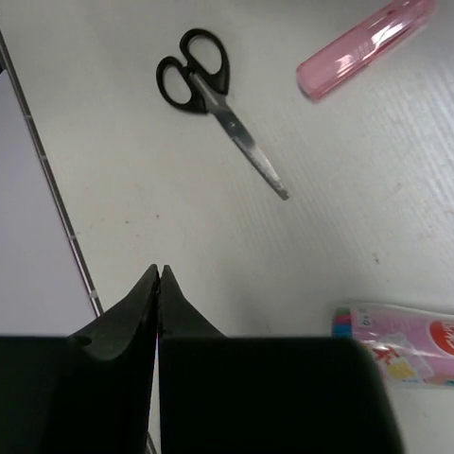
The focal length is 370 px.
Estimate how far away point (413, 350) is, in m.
0.206
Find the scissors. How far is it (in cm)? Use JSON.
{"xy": [209, 89], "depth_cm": 29.9}
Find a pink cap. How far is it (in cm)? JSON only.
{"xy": [346, 56], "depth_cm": 24.4}
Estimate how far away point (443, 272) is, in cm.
23.1
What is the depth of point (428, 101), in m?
0.230
